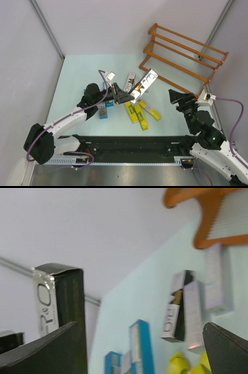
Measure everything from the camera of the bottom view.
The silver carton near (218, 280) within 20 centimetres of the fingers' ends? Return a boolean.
False
